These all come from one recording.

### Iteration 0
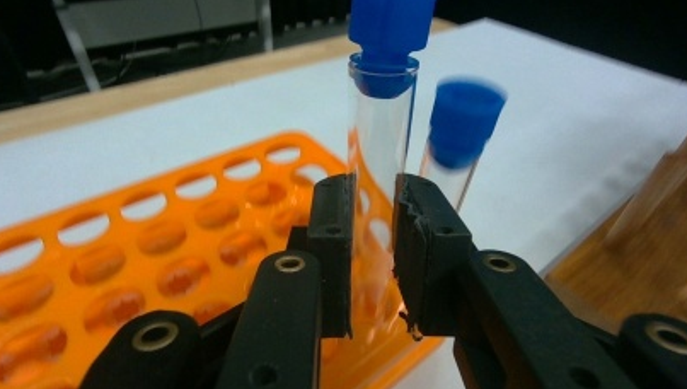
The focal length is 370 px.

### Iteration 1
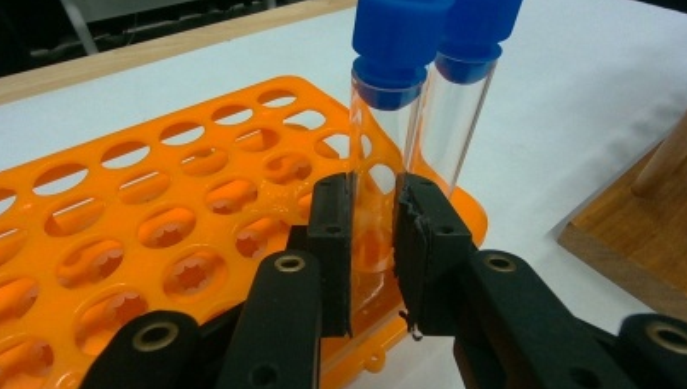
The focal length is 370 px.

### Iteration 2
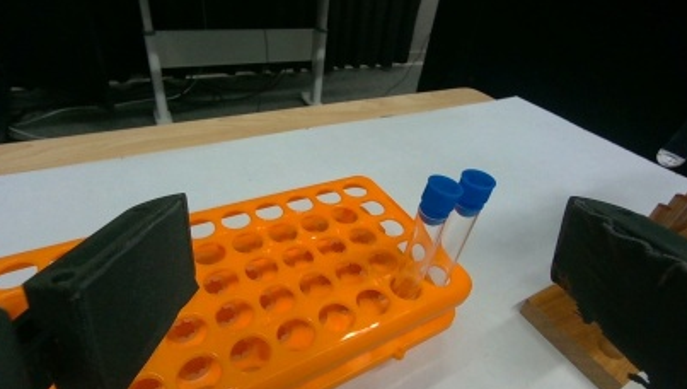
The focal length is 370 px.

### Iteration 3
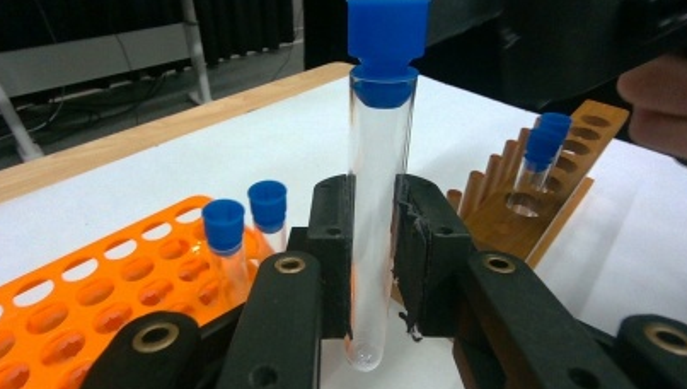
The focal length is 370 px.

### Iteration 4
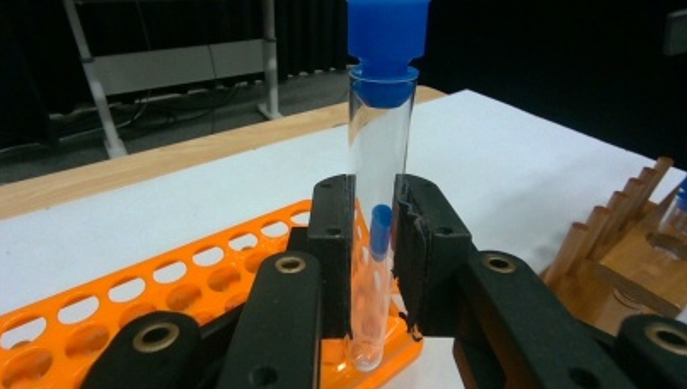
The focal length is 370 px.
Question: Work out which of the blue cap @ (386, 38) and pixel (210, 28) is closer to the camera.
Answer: the blue cap @ (386, 38)

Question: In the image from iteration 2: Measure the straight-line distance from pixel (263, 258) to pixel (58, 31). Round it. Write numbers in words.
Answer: sixty-four inches

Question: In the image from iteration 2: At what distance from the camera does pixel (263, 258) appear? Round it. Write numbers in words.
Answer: eight inches

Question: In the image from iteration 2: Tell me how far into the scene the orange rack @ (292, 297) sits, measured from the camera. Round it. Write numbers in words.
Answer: eight inches

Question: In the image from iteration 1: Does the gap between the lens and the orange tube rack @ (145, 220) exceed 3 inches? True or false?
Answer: true

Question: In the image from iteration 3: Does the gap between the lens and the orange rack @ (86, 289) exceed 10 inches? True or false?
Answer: false

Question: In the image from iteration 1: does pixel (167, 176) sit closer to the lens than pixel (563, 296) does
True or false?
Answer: true

